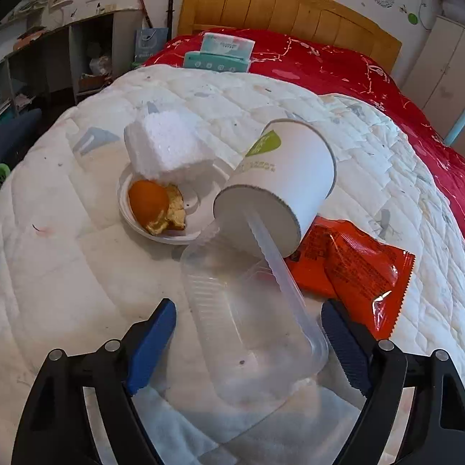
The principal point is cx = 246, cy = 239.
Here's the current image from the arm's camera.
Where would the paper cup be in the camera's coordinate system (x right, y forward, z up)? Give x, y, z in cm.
[2.0, 10.8, 3.4]
